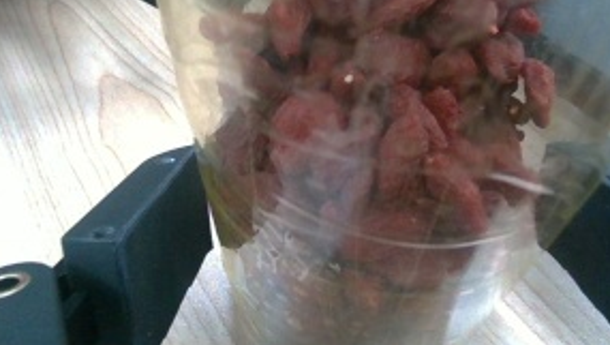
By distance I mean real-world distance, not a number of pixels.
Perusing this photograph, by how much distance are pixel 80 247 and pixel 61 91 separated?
166mm

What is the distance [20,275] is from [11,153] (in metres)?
0.14

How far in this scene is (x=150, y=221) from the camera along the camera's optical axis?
7.6 cm

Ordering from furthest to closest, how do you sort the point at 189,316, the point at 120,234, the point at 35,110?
the point at 35,110 → the point at 189,316 → the point at 120,234

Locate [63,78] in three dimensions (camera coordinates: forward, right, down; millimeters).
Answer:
(215, -108, -43)

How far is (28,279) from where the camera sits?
0.216ft

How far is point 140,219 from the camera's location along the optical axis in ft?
0.24

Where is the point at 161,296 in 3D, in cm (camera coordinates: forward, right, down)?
(8.1, -2.4, 2.1)

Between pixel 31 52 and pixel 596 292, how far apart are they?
0.24m

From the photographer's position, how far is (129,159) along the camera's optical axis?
18.5cm

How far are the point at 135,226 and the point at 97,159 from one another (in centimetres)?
12.6

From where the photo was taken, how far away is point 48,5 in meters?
0.25

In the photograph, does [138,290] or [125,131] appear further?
[125,131]

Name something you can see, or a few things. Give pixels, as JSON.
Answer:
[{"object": "jar", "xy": [379, 99]}]

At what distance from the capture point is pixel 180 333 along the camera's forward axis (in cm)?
14.5

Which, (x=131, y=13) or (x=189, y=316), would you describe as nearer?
(x=189, y=316)

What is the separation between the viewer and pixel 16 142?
19.1 cm

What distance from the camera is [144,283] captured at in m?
0.07
